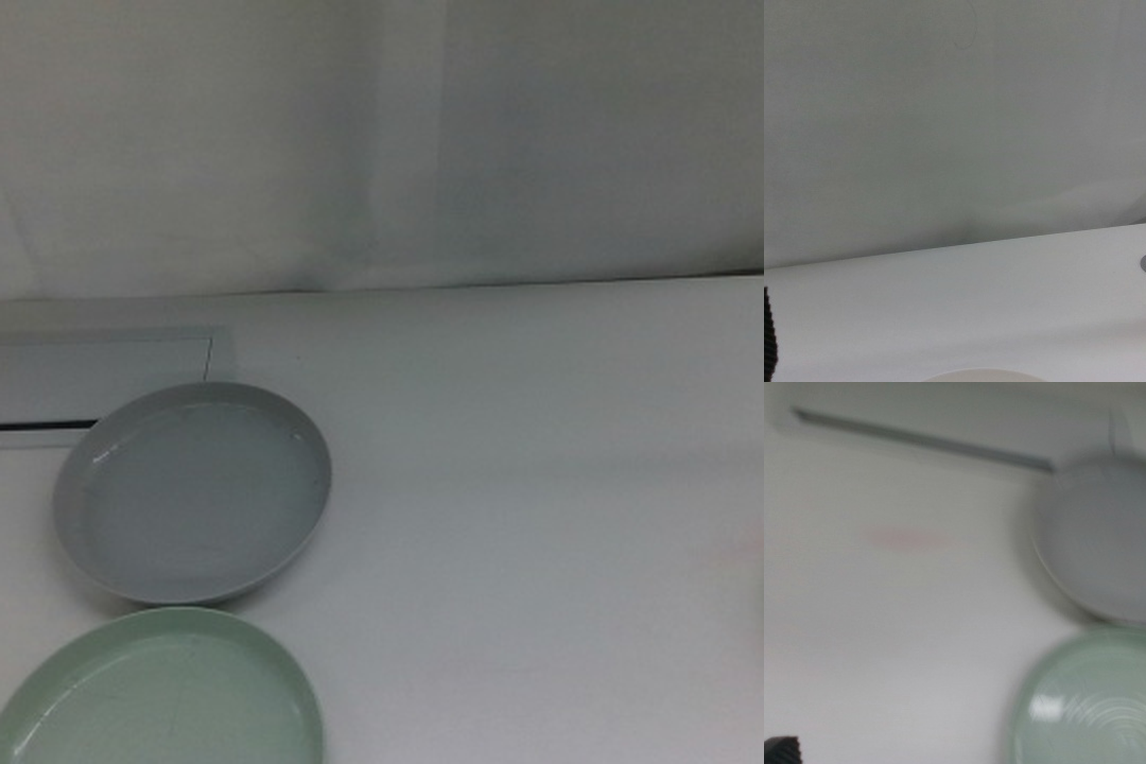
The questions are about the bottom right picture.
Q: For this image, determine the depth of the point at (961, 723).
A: The point at (961, 723) sits about 33.4 cm away.
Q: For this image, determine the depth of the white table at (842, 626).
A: The white table at (842, 626) sits about 36.7 cm away.
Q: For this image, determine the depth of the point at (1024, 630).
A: The point at (1024, 630) sits about 36.5 cm away.
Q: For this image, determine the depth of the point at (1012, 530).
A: The point at (1012, 530) sits about 41.2 cm away.
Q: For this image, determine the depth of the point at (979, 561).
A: The point at (979, 561) sits about 39.8 cm away.
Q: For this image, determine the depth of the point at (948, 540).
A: The point at (948, 540) sits about 40.5 cm away.
